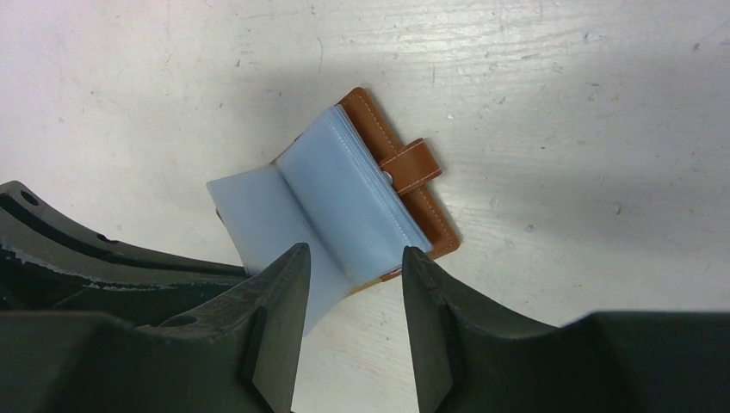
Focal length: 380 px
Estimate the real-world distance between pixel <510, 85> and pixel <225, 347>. roughly 16.7 centimetres
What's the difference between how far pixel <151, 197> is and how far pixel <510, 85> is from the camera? roughly 16.2 centimetres
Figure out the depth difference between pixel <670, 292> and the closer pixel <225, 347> roughly 11.2 centimetres
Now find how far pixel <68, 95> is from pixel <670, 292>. roughly 47.8 centimetres
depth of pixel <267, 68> roughly 23.4 centimetres
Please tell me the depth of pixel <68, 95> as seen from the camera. roughly 34.9 centimetres
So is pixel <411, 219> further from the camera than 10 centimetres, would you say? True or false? true
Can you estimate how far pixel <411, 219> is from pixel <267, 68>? roughly 13.1 centimetres
